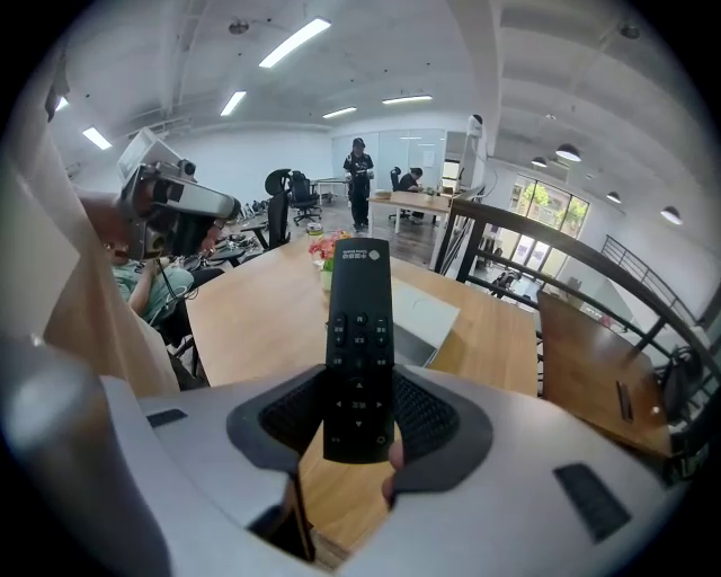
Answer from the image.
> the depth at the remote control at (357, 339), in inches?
approx. 4.0 inches
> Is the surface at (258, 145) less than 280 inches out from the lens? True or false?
true
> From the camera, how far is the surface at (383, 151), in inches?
approx. 171.1 inches
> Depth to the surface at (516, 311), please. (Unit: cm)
approx. 49.4 centimeters
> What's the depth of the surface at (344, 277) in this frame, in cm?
approx. 11.3 centimeters
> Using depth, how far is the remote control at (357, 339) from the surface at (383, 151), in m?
approx. 5.923 meters
